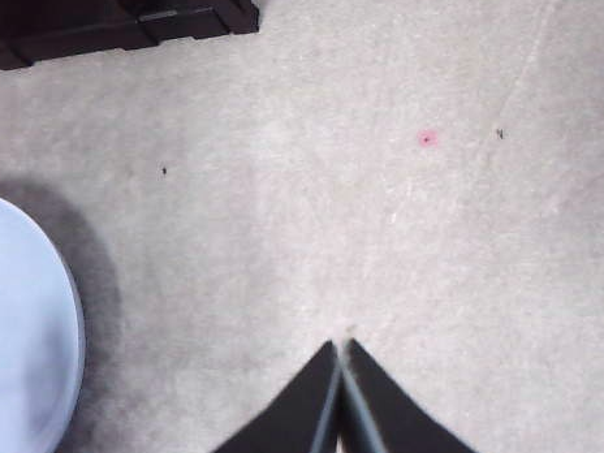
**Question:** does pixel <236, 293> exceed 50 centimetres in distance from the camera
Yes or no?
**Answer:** no

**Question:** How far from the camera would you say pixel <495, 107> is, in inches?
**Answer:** About 11.6 inches from the camera.

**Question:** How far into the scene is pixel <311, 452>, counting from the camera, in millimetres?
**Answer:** It's roughly 85 millimetres from the lens.

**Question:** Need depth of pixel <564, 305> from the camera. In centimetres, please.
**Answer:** Its depth is about 27.1 centimetres.

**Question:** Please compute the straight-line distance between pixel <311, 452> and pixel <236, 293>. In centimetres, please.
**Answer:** 25.3 centimetres

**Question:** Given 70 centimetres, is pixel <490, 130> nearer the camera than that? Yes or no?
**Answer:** yes

